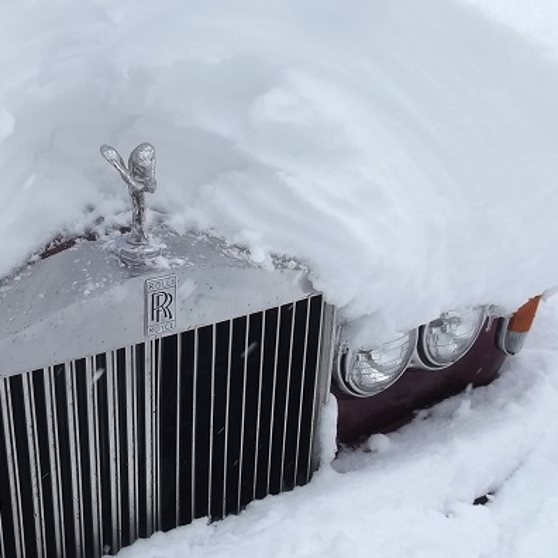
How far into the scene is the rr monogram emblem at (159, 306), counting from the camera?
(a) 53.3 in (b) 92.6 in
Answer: (a)
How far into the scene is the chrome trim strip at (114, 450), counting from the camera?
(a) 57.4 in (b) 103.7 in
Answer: (a)
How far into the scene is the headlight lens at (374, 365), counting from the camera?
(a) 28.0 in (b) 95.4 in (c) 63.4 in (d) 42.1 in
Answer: (c)
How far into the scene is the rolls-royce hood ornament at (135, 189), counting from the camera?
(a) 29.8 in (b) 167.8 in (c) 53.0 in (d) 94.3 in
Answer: (c)
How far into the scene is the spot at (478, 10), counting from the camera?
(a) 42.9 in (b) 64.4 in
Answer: (b)
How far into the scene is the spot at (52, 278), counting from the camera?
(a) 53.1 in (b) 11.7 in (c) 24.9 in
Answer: (a)
